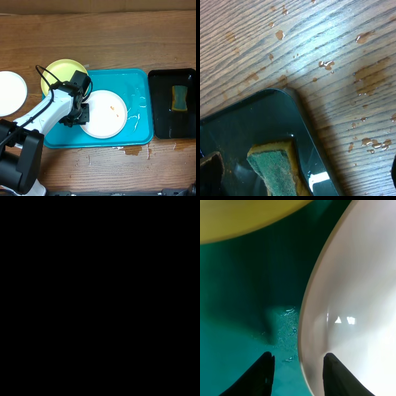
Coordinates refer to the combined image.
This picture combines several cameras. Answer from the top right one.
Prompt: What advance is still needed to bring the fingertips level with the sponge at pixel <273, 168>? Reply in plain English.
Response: 7.9 centimetres ahead.

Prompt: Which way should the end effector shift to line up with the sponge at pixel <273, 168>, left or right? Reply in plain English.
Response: Left.

